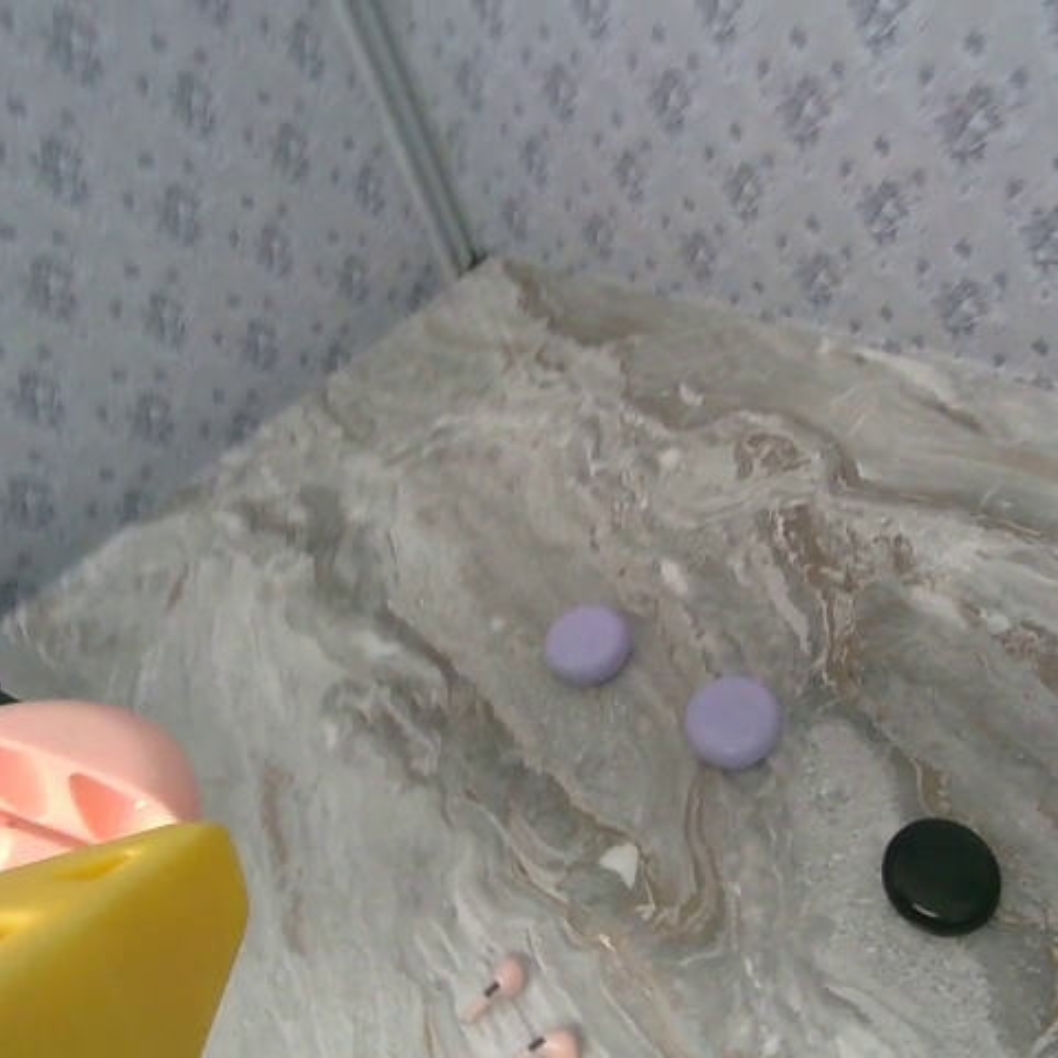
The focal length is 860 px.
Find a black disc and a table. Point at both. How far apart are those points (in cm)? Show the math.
Black disc: at (940, 876), depth ≈ 36.4 cm
Table: at (611, 422), depth ≈ 65.8 cm
Difference in the image plane ≈ 27.7 cm
Depth difference = 65.8 - 36.4 = 29.4 cm
Straight-line distance = √(difference in the image plane² + depth difference²) = √(27.7² + 29.4²) = 40.4 cm
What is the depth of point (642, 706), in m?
0.476
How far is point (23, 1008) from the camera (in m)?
0.064
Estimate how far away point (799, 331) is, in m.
0.688
